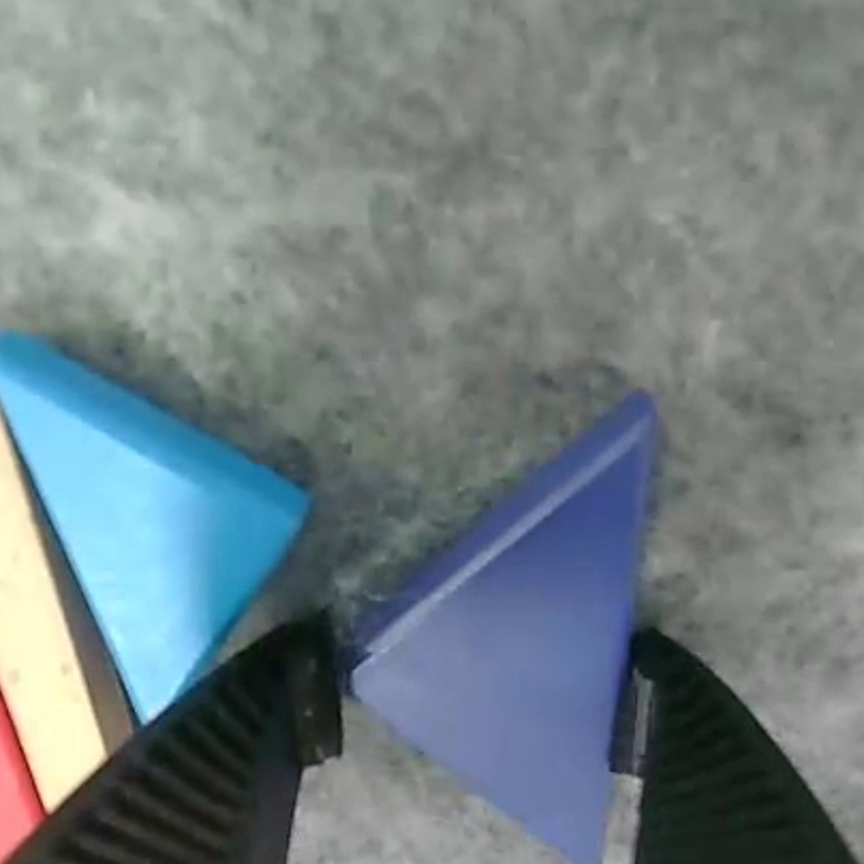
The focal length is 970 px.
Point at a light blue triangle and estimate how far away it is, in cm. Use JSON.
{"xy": [148, 531], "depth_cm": 10.3}
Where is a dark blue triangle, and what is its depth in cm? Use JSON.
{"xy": [520, 651], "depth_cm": 11.2}
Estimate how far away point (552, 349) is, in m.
0.097
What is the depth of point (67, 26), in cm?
8.4
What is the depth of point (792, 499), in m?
0.104
